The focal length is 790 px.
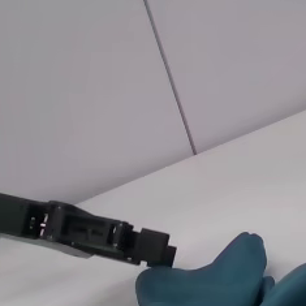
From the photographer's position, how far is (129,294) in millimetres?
588

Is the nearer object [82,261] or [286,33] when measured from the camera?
[82,261]

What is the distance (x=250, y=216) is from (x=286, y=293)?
0.187 m

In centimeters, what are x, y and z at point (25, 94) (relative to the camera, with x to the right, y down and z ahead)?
(-12.6, -5.9, 81.7)

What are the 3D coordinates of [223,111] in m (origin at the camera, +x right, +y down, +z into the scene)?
(0.078, -0.047, 0.884)

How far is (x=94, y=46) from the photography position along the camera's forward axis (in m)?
0.827

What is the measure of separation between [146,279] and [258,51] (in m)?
0.415

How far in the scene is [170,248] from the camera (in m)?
0.556

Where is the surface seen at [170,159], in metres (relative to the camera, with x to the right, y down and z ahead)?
(0.020, 0.007, 0.876)

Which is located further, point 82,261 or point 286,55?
point 286,55

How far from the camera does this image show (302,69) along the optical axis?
2.963 feet

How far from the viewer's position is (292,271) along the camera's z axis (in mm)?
495

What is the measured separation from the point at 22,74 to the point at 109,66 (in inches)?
3.46

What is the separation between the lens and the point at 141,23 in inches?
32.92

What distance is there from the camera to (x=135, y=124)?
85.7 centimetres

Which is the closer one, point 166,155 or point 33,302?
point 33,302

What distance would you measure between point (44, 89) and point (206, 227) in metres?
0.254

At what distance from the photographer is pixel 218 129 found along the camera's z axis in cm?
88.6

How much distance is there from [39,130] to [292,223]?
324 mm

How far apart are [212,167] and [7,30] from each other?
24.1 cm

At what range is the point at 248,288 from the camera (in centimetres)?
49.8
